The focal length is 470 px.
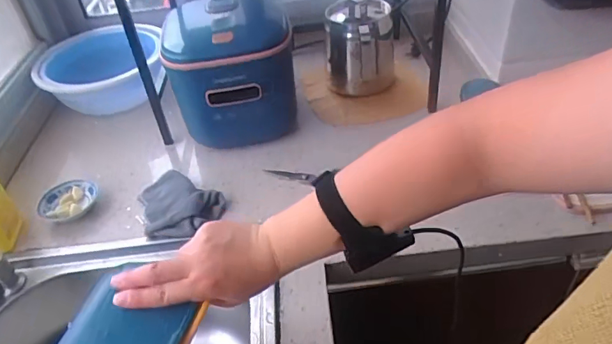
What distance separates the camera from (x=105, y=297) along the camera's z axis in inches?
16.32

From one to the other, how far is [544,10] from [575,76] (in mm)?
620

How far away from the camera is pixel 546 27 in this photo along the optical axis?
85.8 centimetres

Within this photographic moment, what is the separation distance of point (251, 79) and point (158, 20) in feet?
1.49

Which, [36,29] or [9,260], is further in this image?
[36,29]

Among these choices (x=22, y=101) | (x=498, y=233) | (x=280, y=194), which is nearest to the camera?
(x=498, y=233)

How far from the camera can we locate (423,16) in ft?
3.82

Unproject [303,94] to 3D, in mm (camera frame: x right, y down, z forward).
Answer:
(-5, -168, 1025)

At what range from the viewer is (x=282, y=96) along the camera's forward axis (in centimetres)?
81.5

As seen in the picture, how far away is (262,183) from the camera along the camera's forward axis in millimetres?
819

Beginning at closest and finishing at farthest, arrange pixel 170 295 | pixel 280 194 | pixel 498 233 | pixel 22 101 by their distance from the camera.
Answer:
pixel 170 295, pixel 498 233, pixel 280 194, pixel 22 101

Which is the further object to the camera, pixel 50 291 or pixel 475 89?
pixel 475 89

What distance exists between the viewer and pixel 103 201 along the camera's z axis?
81.3 centimetres

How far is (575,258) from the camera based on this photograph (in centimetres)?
72.7

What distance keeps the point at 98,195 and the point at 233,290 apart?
49.4cm

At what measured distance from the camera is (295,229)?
1.382ft

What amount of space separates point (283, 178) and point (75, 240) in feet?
1.12

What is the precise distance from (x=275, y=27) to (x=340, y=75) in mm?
190

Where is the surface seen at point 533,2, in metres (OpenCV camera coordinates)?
(0.396, -0.296, 0.828)

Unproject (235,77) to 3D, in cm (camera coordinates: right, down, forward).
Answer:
(-11.4, -15.3, 76.6)

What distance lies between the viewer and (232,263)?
41.6 cm

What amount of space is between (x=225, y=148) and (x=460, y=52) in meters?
0.57

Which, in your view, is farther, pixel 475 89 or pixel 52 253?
pixel 475 89
